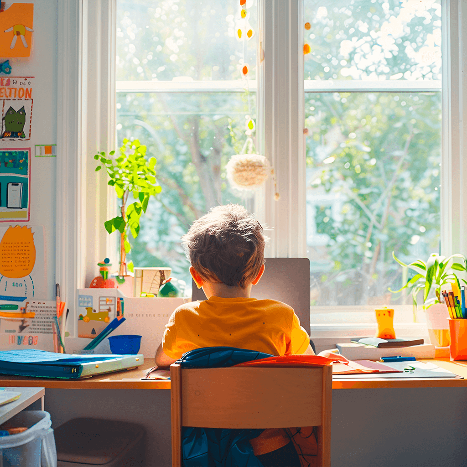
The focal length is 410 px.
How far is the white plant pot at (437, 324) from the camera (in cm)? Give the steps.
Edges: (435, 303), (442, 347)
True span across the line of sight ≈ 17.3 cm
Span in the image = sqrt((442 - 435)^2 + (347 - 303)^2) = 45 px
Depth = focal length * true span / span in the image = 410 * 17.3 / 45 = 157.6 cm
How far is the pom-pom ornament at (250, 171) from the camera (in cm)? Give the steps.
Edges: (226, 170), (270, 170)
True span across the line of sight ≈ 18.4 cm
Span in the image = 270 - 226 = 44 px
Depth = focal length * true span / span in the image = 410 * 18.4 / 44 = 171.5 cm
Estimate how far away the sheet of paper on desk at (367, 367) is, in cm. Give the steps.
Edges: (332, 373), (400, 370)
True span across the line of sight ≈ 22.1 cm
Span in the image = sqrt((400 - 332)^2 + (373 - 370)^2) = 68 px
Depth = focal length * true span / span in the image = 410 * 22.1 / 68 = 133.2 cm
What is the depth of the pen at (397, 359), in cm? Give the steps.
Edges: (379, 360), (415, 357)
True span across the line of sight ≈ 13.2 cm
Span in the image = sqrt((415 - 379)^2 + (360 - 357)^2) = 36 px
Depth = focal length * true span / span in the image = 410 * 13.2 / 36 = 150.3 cm
